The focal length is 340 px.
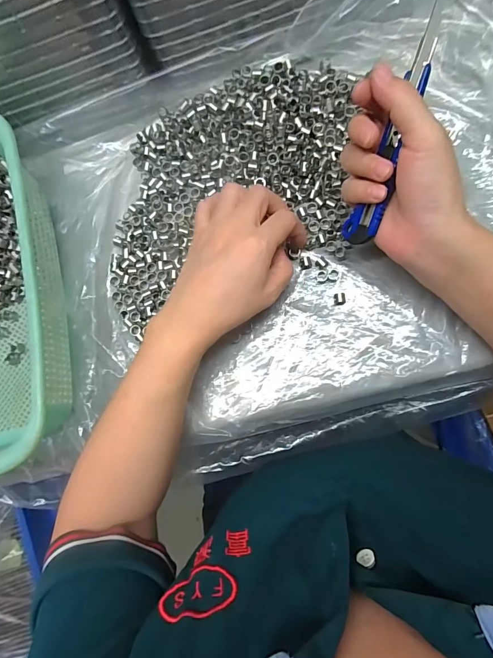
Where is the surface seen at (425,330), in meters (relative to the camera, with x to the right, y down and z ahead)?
(0.155, 0.002, 0.291)

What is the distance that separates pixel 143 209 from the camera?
34.0cm

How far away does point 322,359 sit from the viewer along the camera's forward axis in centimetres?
30.3

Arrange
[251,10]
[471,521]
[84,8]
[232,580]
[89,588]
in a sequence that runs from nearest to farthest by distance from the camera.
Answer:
[471,521], [232,580], [89,588], [84,8], [251,10]

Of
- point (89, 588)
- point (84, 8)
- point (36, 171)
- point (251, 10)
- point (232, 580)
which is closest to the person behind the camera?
point (232, 580)

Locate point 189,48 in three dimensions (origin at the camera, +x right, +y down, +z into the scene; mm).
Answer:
(-50, -248, 318)

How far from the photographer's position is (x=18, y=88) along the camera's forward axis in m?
0.308

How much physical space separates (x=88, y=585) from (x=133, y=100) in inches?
16.19

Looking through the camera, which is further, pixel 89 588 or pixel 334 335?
pixel 334 335

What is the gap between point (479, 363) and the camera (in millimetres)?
282

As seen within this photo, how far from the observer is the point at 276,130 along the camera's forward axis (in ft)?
1.039

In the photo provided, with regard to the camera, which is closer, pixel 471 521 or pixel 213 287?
pixel 471 521

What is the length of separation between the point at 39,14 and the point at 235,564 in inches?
16.13

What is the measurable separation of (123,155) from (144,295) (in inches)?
5.64

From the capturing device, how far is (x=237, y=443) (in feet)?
1.278

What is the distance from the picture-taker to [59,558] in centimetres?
25.3

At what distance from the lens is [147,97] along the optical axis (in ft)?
1.134

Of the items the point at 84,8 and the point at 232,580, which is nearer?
the point at 232,580

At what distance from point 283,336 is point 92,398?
0.614 feet

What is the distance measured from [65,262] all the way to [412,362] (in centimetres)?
33.7

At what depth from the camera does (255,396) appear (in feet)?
1.004

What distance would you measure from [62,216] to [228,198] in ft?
0.615

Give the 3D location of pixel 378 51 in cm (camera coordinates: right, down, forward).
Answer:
(11.8, -24.7, 31.2)
